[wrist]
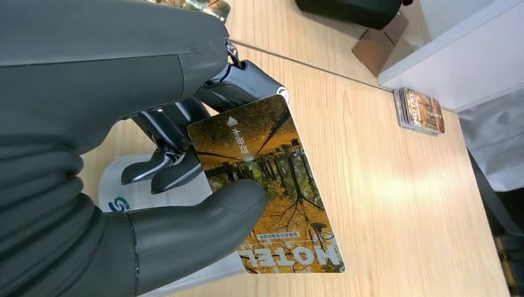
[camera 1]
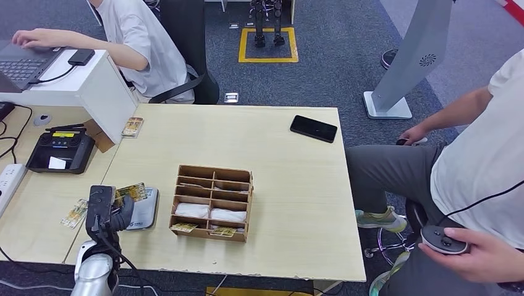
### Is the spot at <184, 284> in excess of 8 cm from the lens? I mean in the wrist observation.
yes

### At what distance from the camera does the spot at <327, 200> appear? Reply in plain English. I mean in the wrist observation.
The spot at <327, 200> sits about 25.6 cm away.

